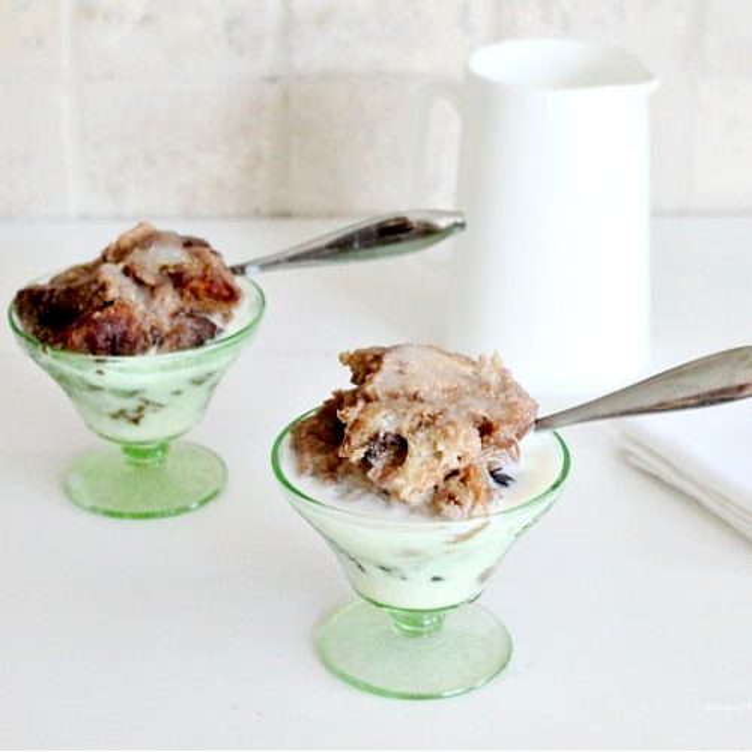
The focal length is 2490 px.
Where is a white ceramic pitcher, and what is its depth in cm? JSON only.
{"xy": [554, 214], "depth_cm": 100.5}
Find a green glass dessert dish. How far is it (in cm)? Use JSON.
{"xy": [418, 582], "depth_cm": 80.9}
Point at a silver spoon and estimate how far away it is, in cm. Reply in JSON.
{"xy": [363, 242], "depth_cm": 99.6}
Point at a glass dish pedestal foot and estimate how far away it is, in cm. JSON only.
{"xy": [414, 648], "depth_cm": 85.3}
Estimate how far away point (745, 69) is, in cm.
119.5
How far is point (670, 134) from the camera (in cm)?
121.3
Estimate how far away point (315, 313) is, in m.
1.111
